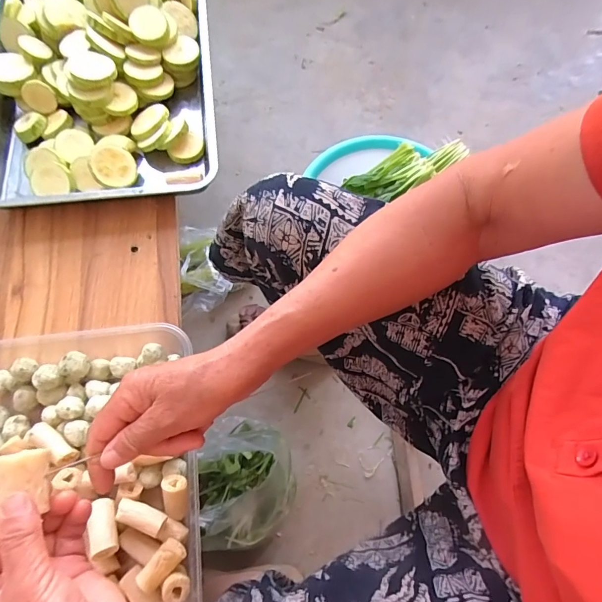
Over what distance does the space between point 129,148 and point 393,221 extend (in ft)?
1.538

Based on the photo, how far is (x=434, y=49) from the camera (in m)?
1.127

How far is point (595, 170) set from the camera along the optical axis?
0.724 feet

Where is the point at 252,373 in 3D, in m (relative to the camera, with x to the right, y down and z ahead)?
(-0.034, 0.054, 0.285)

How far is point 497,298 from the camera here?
0.361 metres

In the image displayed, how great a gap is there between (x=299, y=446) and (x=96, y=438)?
0.513 metres

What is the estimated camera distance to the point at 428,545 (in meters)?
0.379

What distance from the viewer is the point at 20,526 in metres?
0.246

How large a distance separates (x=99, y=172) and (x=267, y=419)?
49.0cm

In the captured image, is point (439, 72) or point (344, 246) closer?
point (344, 246)

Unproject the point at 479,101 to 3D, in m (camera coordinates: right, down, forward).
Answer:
(0.473, -0.519, 1.038)

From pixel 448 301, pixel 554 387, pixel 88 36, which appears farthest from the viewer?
pixel 88 36

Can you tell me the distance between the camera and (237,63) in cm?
108.2

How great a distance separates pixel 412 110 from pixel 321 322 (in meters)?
0.922

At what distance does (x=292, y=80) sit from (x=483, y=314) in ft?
3.058

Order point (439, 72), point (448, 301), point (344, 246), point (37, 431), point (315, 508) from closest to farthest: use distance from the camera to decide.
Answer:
point (344, 246) < point (448, 301) < point (37, 431) < point (315, 508) < point (439, 72)

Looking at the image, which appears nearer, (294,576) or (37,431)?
(37,431)

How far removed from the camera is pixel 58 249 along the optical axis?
22.36 inches

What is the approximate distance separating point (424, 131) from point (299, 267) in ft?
2.724

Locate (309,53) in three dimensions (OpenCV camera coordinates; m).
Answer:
(0.030, -0.637, 1.068)

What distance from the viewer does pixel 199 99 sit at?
660 millimetres

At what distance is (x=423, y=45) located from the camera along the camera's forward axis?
113.2cm

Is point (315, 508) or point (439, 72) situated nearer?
point (315, 508)
